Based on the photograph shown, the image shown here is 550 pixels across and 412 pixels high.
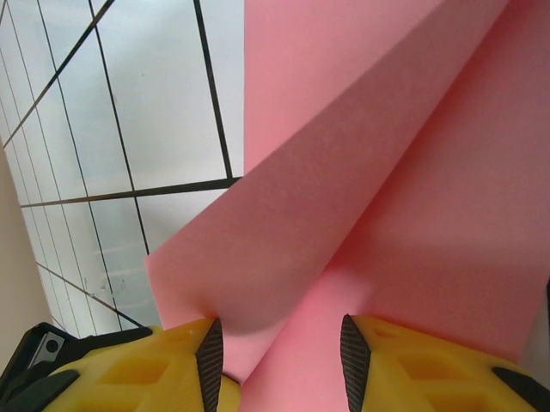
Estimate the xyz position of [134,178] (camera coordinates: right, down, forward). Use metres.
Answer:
(-0.083, -0.018, 0.201)

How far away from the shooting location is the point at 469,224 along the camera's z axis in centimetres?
7.5

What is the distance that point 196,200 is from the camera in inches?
6.15

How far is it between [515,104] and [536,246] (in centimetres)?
2.9

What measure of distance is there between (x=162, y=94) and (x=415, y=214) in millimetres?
126

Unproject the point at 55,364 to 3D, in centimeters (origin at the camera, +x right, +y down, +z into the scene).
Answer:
(-9.4, 6.6, 14.4)

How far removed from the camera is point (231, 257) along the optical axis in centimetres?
9.4

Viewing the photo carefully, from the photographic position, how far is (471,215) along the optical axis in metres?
0.075

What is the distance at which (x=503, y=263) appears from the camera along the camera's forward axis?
0.072 m

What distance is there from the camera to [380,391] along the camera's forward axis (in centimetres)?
6.1

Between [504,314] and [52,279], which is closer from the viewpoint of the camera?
[504,314]

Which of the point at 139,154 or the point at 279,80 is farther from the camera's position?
the point at 139,154

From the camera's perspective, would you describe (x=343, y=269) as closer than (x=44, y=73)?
Yes

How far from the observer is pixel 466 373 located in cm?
6.1

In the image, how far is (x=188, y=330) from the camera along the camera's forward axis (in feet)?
0.268

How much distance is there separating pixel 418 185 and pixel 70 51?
0.253 m

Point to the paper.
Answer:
(387, 172)

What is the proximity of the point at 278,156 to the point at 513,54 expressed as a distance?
0.167 ft
